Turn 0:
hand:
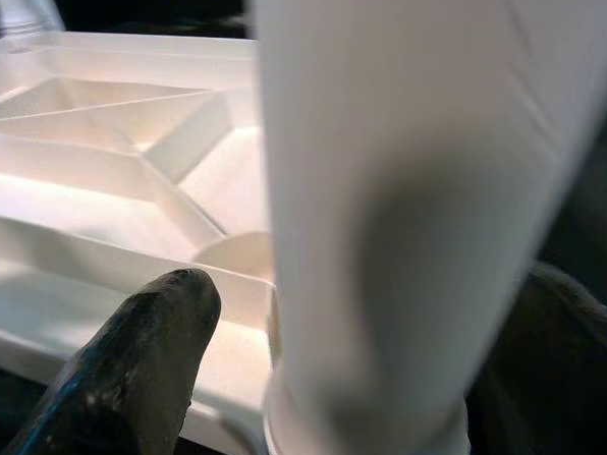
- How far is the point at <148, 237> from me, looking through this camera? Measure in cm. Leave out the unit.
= 17.3
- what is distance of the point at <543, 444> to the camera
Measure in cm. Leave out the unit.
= 7.1
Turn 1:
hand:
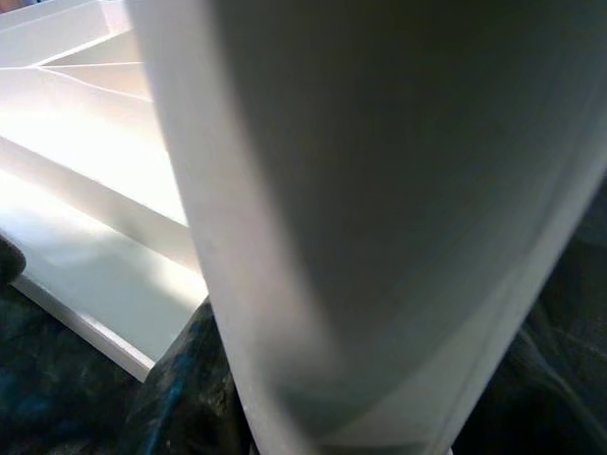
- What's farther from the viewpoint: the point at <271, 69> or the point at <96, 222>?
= point at <96, 222>
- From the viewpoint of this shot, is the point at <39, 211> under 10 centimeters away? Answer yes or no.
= No
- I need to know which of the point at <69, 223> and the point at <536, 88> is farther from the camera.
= point at <69, 223>
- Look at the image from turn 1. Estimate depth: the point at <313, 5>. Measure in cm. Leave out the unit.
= 3.6
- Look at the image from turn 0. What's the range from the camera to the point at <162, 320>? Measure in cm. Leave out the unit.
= 7.1
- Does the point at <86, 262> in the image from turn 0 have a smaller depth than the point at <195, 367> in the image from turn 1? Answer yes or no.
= No
